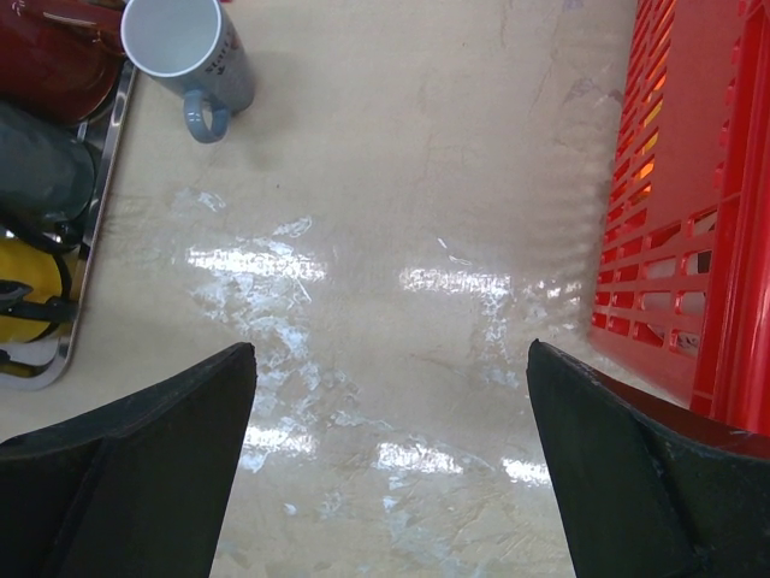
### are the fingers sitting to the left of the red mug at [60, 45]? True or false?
False

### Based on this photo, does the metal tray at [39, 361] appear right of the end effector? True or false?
False

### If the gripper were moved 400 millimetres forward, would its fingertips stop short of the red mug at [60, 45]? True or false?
False

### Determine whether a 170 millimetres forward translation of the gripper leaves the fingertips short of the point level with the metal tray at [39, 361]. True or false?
False

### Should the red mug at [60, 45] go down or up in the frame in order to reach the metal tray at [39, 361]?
down

